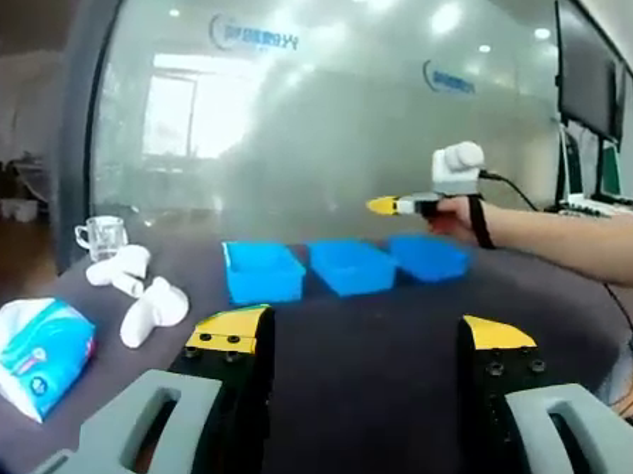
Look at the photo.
<question>Estimate depth: the dark table seen at (363,347). In m, please. Return JSON.</question>
<answer>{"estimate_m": 0.347}</answer>
<question>Calculate the distance from the spot at (247,289) to the dark table seen at (363,347). In m, please. Return JSON.</question>
<answer>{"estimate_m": 0.187}</answer>
<question>camera to the spot at (340,95) distance pls
In m, please. Return JSON.</question>
<answer>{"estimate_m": 0.730}</answer>
